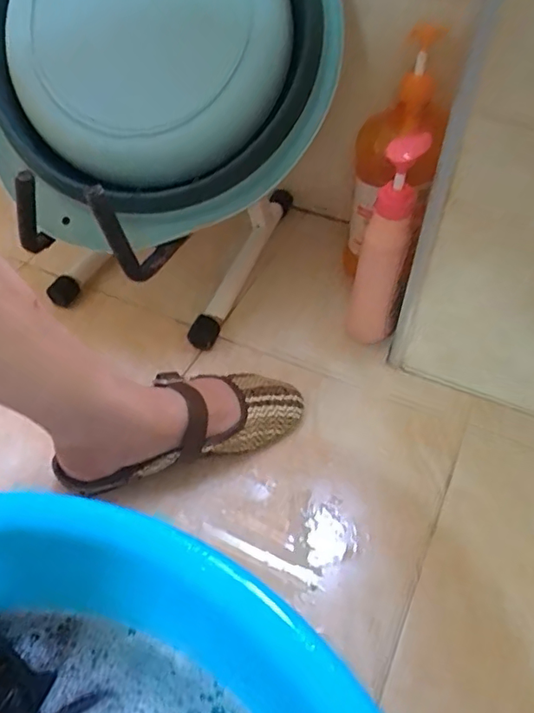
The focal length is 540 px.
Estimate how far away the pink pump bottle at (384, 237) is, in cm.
57.0
